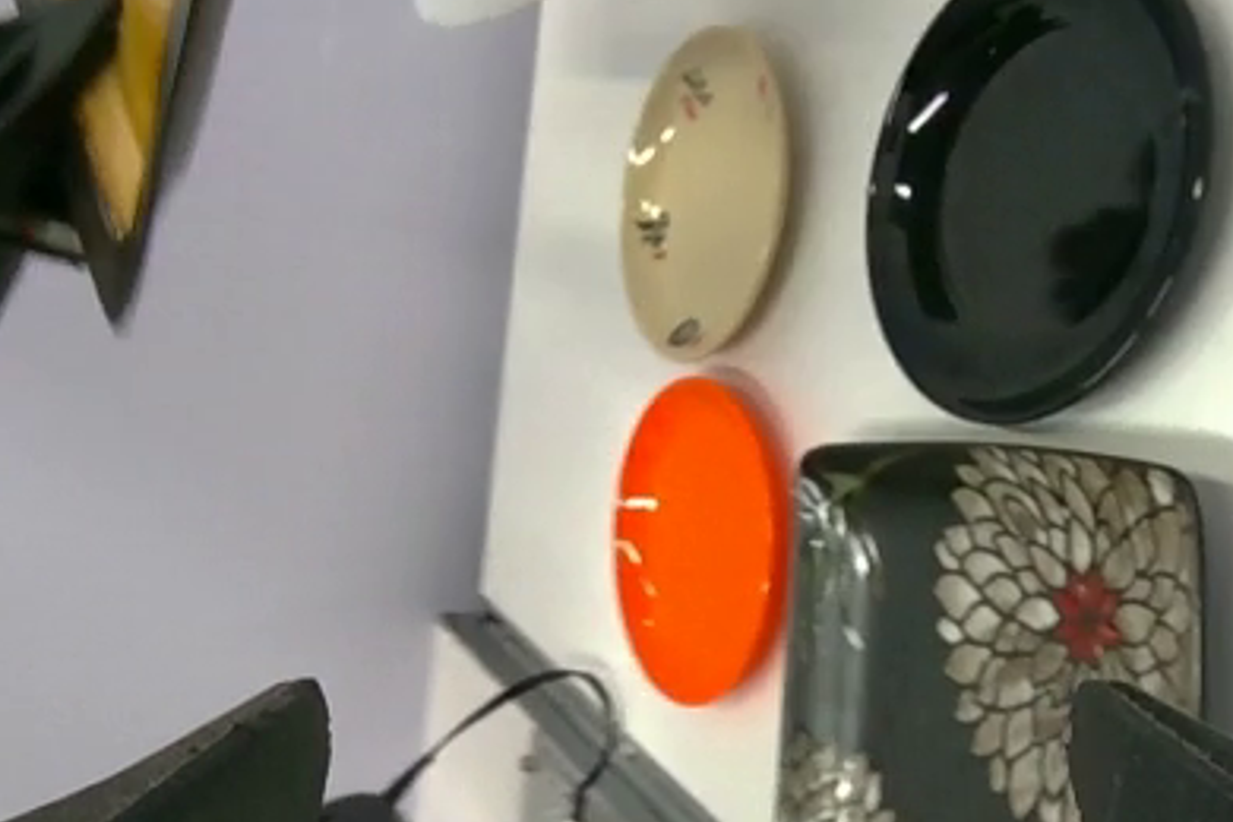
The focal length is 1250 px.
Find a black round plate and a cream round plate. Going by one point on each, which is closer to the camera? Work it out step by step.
Black round plate: at (1048, 134), depth ≈ 39.3 cm
Cream round plate: at (709, 150), depth ≈ 58.2 cm
Comparison: 39.3 < 58.2
Closer: black round plate
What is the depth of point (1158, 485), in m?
0.33
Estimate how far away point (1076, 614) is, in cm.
37.7
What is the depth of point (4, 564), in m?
0.77
